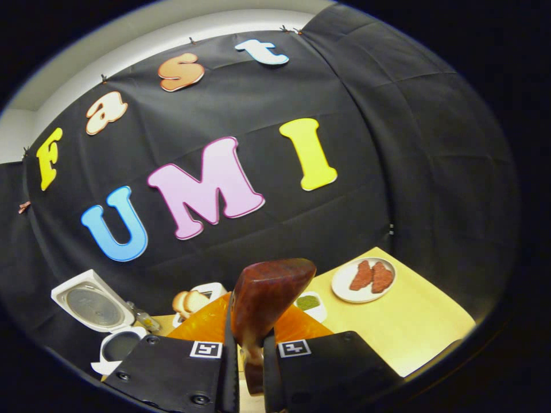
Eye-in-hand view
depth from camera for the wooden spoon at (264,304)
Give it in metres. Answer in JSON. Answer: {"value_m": 0.061}
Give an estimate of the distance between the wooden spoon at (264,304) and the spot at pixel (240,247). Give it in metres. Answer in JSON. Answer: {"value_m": 0.616}
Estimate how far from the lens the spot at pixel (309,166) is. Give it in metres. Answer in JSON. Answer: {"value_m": 0.693}
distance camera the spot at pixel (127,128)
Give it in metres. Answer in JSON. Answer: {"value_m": 0.479}
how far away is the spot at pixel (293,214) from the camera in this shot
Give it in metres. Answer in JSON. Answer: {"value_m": 0.693}
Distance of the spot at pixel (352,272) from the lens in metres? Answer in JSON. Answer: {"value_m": 0.551}
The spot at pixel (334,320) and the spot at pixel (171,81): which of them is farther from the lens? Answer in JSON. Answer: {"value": "spot at pixel (171,81)"}
